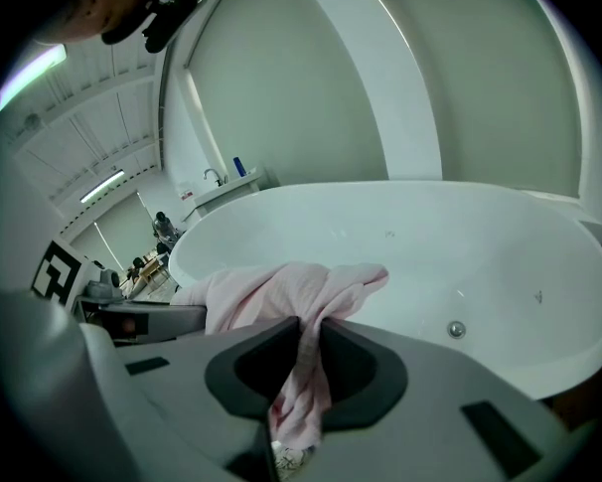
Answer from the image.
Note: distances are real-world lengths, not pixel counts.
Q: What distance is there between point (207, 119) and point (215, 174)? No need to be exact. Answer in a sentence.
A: Point (207, 119) and point (215, 174) sit about 73 centimetres from each other.
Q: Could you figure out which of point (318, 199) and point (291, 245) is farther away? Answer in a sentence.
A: Between point (291, 245) and point (318, 199), the one that lies farther from the camera is point (291, 245).
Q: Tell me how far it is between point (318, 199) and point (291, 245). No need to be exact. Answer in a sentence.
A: The Euclidean distance from point (318, 199) to point (291, 245) measures 30 centimetres.
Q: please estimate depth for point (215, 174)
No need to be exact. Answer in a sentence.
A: The camera is separated from point (215, 174) by 126 centimetres.
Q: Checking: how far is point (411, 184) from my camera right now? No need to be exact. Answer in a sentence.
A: Point (411, 184) sits 46 centimetres from the camera.
